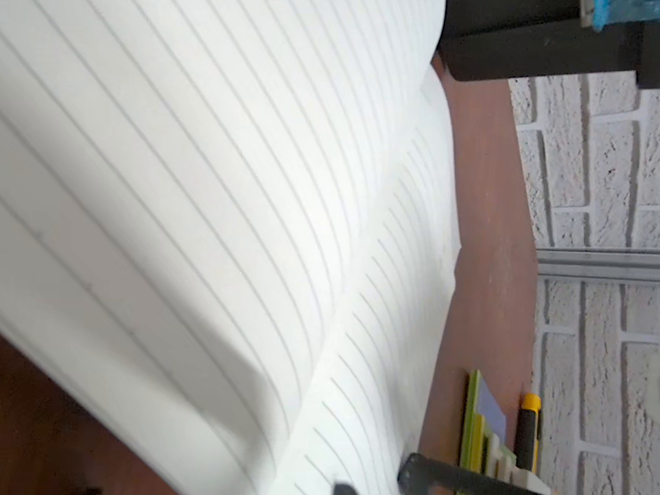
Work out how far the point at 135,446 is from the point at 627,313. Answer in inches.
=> 34.8 inches
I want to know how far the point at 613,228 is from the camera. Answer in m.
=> 0.828 metres
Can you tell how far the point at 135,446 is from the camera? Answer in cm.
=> 9.6 centimetres
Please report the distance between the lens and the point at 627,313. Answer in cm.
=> 85.7 centimetres
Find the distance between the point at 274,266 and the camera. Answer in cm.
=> 12.8 centimetres
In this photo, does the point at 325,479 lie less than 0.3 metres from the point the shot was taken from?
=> yes
